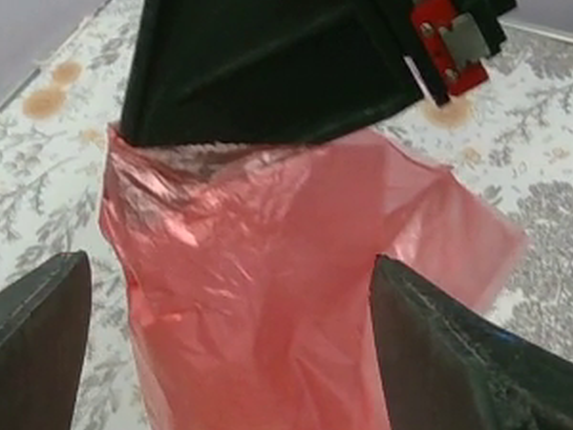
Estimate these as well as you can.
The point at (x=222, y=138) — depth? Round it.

About 7 in.

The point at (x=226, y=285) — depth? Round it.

About 7 in.

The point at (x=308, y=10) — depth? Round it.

About 6 in.

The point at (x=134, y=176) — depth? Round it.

About 7 in.

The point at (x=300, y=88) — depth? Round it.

About 6 in.

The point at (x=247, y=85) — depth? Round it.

About 6 in.

